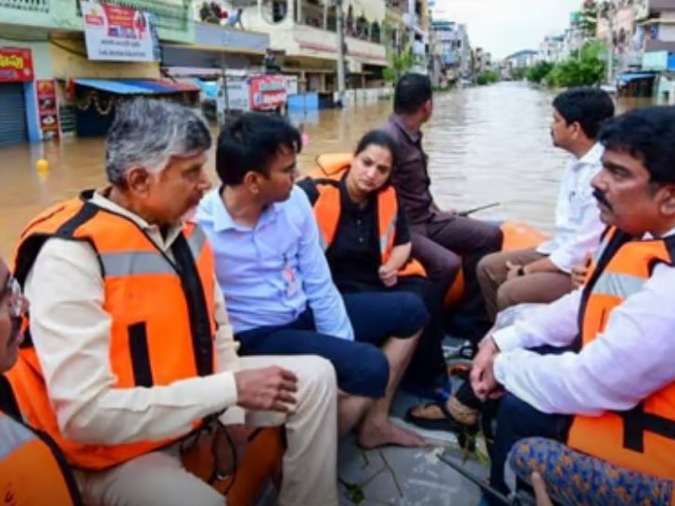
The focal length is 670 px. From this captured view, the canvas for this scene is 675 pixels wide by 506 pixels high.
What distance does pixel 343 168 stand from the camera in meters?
3.35

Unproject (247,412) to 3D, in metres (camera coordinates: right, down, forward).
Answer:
(-0.27, 0.48, 2.03)

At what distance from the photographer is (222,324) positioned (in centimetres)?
210

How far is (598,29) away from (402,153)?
81225mm

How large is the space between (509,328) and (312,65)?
36589mm

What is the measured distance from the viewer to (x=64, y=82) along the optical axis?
17199 mm

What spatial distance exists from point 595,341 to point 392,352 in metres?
1.23

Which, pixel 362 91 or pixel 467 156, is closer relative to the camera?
pixel 467 156

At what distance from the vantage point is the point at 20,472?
1135 millimetres

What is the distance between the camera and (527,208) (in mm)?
9311

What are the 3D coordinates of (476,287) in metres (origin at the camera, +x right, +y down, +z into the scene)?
(0.86, 0.21, 4.19)

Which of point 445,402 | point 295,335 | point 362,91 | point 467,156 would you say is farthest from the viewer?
point 362,91

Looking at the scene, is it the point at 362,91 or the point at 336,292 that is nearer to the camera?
the point at 336,292

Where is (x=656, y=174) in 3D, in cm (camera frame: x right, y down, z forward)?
(81, -20, 171)

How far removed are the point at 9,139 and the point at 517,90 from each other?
71.2m

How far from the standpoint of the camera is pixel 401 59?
50501mm

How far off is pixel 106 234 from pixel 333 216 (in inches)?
60.0

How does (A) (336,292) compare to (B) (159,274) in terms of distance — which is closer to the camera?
(B) (159,274)

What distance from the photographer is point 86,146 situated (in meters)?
16.1

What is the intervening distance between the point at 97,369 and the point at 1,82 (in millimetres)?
16339

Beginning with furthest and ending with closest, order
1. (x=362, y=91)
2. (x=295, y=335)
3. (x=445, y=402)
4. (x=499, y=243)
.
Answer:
(x=362, y=91) → (x=499, y=243) → (x=445, y=402) → (x=295, y=335)

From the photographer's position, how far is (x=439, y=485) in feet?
7.77

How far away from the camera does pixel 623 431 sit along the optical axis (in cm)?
162
